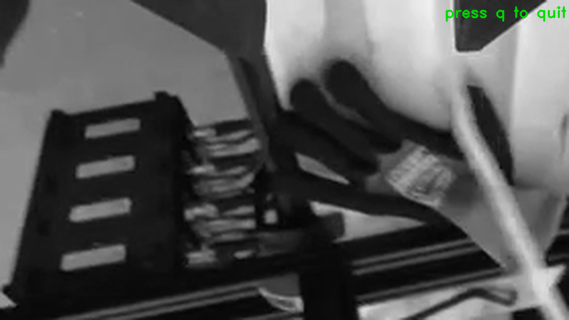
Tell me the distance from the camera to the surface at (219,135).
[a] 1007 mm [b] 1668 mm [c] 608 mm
c

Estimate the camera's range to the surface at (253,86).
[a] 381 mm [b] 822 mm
a

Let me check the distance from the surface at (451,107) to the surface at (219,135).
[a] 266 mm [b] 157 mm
a

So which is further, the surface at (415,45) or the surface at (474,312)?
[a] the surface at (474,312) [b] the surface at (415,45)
a

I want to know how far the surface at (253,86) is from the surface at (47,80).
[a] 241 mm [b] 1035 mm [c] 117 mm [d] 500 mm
b

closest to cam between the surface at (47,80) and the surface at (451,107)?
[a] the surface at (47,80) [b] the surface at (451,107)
b

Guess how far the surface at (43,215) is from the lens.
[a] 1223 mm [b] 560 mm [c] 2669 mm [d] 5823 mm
b

